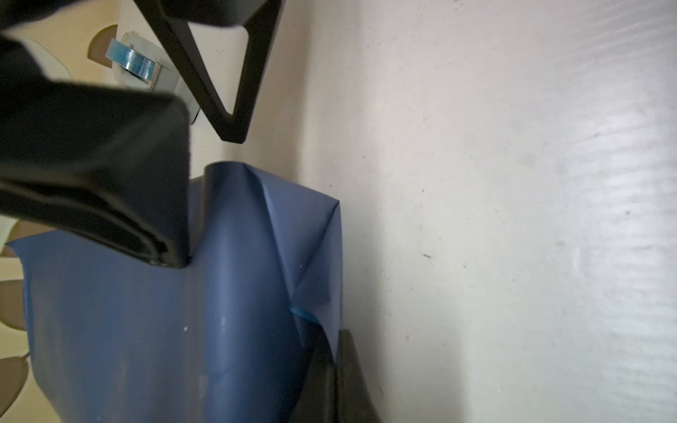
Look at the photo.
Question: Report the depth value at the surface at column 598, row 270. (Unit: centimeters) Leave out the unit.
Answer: 9.1

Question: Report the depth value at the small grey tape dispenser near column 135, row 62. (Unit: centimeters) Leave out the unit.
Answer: 24.2

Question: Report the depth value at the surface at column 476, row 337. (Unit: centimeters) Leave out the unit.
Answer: 10.8

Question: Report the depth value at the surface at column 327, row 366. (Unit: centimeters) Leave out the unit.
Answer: 7.2

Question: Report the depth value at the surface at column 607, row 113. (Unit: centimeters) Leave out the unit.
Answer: 9.5

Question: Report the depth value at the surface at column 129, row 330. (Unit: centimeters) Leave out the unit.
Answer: 10.0

